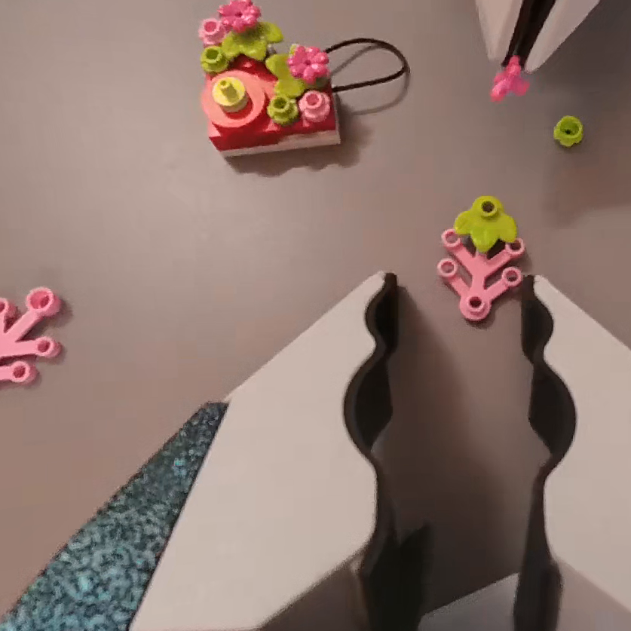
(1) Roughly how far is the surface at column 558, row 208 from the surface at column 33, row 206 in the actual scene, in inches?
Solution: ~5.4 in.
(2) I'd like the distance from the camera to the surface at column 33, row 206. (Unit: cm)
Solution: ~18.4 cm.
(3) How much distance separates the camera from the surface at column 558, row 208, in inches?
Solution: ~5.9 in.
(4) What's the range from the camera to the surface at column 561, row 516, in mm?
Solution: ~70 mm.
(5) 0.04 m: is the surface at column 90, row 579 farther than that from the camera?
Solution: Yes.
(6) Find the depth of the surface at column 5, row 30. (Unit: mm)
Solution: ~203 mm.
